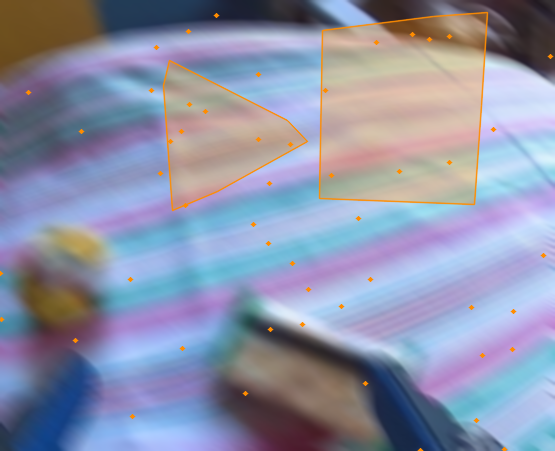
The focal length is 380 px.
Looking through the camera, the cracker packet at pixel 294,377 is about 17.0 cm away.
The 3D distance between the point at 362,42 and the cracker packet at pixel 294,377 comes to 39.7 cm.
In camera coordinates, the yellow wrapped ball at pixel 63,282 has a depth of 18.8 cm.
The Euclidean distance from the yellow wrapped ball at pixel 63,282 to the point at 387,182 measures 23.7 cm.
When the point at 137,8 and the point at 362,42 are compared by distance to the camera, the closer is the point at 362,42.
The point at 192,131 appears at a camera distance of 32.3 cm.
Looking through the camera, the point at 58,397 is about 7.8 cm away.
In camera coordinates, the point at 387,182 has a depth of 28.4 cm.
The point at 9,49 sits 61.5 cm from the camera.
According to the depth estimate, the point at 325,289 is 23.0 cm from the camera.
